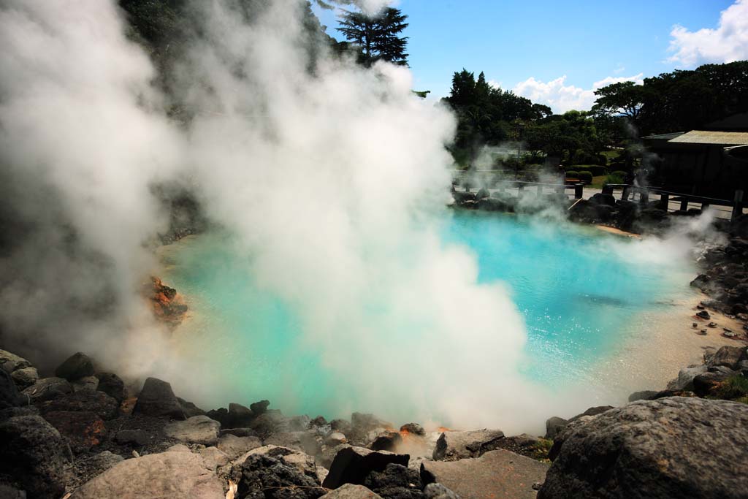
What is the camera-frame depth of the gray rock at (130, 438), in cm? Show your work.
Edges: (114, 439), (150, 437)
Physical size parallel to the image plane ≈ 39.0 cm
Size in pixels = √((150 − 114)² + (439 − 437)²) = 36 px
Focal length ≈ 430 px
Depth = focal length × physical size / size in pixels = 430 × 39.0 / 36 = 465.8 cm
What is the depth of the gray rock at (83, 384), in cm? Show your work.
Edges: (72, 383), (98, 383)
Physical size parallel to the image plane ≈ 36.6 cm
Size in pixels = 98 − 72 = 26 px
Depth = focal length × physical size / size in pixels = 430 × 36.6 / 26 = 605.3 cm
